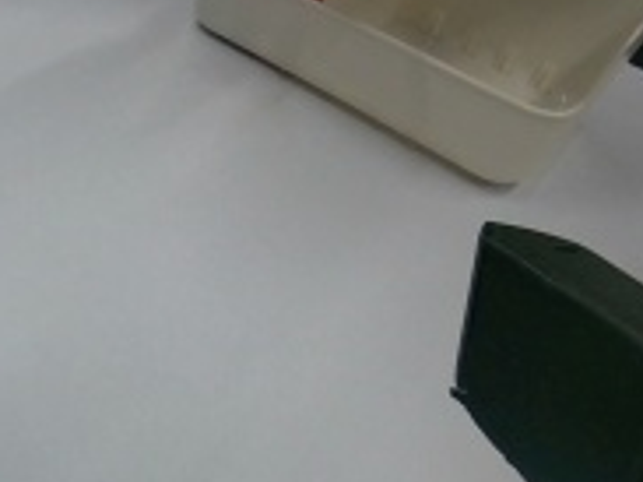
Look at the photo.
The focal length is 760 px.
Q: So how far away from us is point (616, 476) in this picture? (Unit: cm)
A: 8.5
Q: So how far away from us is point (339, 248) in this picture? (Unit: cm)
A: 35.2
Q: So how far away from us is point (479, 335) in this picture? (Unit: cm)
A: 10.7
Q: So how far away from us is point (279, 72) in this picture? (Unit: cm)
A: 44.7
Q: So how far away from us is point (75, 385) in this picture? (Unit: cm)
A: 25.4
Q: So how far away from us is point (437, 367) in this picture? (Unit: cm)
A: 31.7
